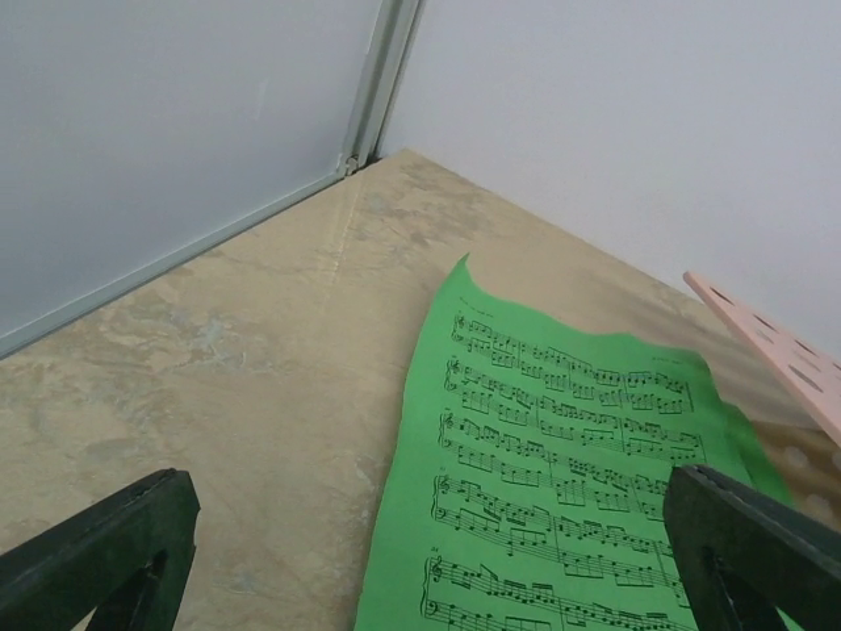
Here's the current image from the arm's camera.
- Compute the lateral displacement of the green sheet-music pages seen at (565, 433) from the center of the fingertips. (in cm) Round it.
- 8 cm right
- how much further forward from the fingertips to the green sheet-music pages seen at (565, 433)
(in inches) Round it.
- approx. 7 in
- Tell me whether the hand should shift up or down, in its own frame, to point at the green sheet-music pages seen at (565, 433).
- down
